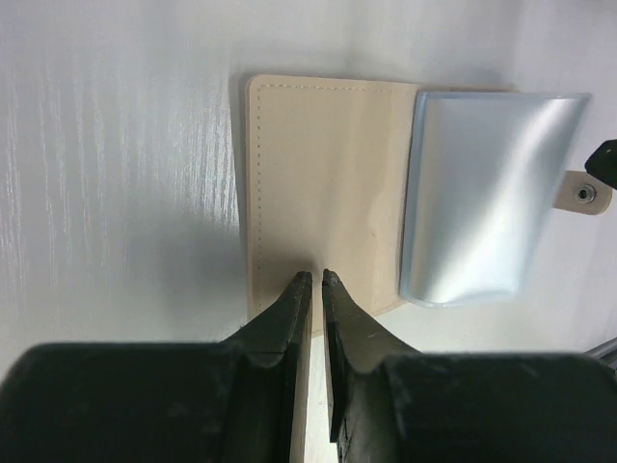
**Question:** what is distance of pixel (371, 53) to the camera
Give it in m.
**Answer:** 0.142 metres from the camera.

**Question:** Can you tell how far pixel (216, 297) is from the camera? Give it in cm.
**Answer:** I'd estimate 13.3 centimetres.

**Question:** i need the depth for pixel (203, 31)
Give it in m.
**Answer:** About 0.108 metres from the camera.

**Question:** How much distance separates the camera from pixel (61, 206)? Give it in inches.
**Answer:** It's roughly 3.9 inches from the lens.

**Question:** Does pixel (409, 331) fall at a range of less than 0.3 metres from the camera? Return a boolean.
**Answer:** True

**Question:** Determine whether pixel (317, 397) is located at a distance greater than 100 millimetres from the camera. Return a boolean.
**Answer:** True

